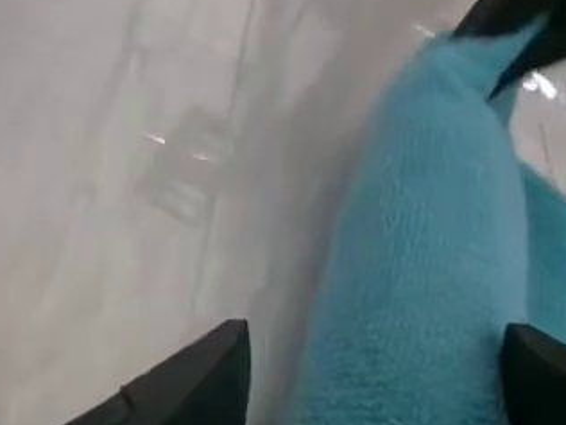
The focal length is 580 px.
Kindly provide the distance between the spot at (94, 34) and the spot at (169, 108). Use centimeters. Round it.
=> about 3cm
Let me know whether the spot at (337, 60) is farther from the camera than 16cm. Reply YES or NO.
=> YES
What depth would a depth sensor at the camera report for the spot at (382, 43)? Use centimeters. Round it.
=> about 24cm
